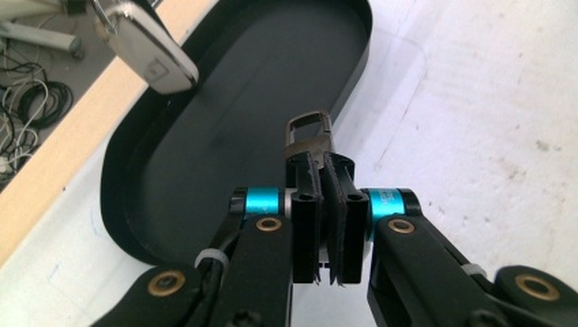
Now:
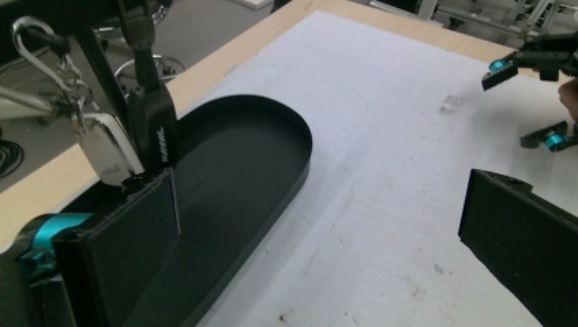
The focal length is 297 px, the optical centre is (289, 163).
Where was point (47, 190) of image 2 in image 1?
[96, 116]
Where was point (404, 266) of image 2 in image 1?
[496, 147]
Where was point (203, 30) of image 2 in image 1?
out of view
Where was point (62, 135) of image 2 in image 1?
[98, 68]
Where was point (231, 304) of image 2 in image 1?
hidden
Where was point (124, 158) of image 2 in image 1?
[159, 60]
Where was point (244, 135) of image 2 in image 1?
[285, 21]
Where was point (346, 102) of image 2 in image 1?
out of view
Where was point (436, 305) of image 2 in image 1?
[540, 186]
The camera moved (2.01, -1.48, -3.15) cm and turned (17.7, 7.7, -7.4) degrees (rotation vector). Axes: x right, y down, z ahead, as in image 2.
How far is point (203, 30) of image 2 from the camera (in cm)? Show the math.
Match in image 1: out of view, so can't triangulate
Depth by eye ≈ 174.3 cm
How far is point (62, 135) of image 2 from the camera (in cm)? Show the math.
Match in image 1: (98, 68)
Lens distortion: small
Without the rotation = (98, 68) rotated by (-17.7, -7.7, 7.4) degrees = (60, 132)
Disparity in y = 132 − 135 = -3 px, too small to triangulate
Depth by eye ≈ 120.9 cm
